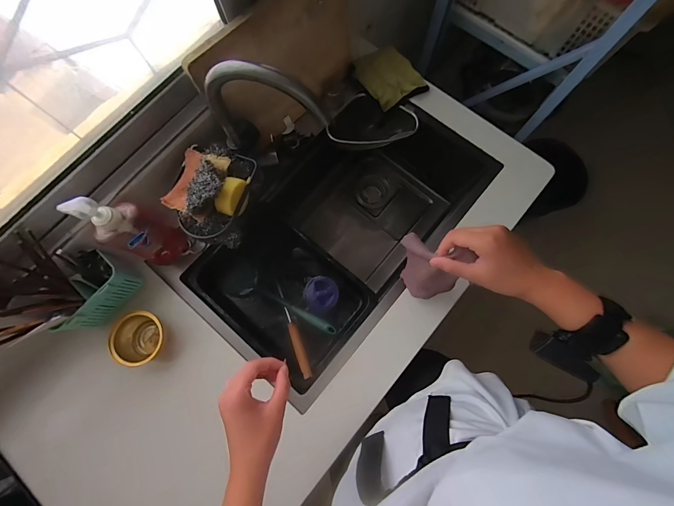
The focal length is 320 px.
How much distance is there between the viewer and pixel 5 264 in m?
0.478

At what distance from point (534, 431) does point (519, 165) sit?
0.565 meters

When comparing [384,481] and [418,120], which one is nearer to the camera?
[384,481]

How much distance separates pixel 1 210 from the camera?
0.547 meters

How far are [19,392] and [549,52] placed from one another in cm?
138.1

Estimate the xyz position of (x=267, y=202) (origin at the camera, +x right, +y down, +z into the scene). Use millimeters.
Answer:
(-162, -118, 746)

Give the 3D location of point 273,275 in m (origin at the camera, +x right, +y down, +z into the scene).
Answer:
(-0.152, 0.054, 0.762)

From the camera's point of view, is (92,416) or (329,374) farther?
(92,416)

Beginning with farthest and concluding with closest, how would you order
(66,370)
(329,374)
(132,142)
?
(66,370)
(329,374)
(132,142)

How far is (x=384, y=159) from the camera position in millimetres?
928

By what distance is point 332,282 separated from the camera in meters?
0.736

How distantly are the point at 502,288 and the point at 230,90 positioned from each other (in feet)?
1.689

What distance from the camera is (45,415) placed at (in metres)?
0.649

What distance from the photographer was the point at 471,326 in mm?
953

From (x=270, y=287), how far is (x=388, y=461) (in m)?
0.464

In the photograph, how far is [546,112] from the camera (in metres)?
0.818

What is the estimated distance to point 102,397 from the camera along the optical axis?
28.74 inches

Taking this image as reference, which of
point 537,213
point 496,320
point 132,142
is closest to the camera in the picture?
point 132,142

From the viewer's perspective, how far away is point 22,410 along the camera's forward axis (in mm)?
631

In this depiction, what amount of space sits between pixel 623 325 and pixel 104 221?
697mm

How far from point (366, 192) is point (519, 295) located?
2.153 ft

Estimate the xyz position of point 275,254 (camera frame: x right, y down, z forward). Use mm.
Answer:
(-148, 5, 765)

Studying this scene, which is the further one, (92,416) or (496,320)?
(496,320)
